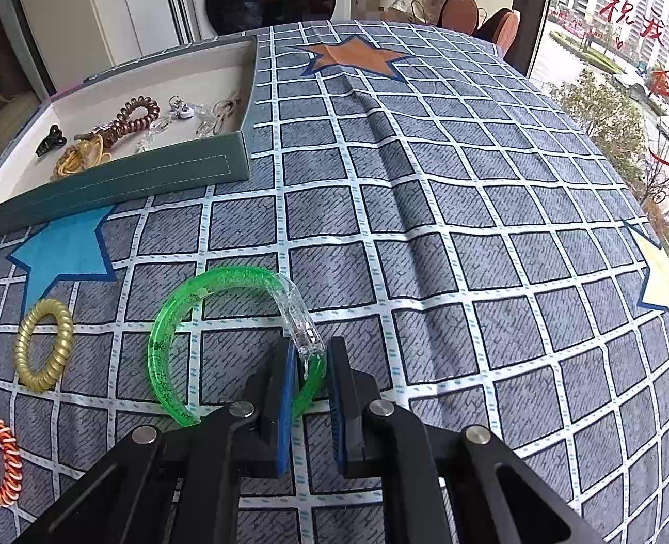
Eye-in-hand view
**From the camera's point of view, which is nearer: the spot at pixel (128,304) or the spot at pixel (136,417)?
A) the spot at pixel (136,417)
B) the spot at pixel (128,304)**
A

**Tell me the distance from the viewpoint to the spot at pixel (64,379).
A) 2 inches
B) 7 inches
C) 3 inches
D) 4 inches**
D

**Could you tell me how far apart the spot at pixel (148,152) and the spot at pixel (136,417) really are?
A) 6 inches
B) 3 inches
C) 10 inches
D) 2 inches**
A

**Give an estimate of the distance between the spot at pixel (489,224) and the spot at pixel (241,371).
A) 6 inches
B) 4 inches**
A

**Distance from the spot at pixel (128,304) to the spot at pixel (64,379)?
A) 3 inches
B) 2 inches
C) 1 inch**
B

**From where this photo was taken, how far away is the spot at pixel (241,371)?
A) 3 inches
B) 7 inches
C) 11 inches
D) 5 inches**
D

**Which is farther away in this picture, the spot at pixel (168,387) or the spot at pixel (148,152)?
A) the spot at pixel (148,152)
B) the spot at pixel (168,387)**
A

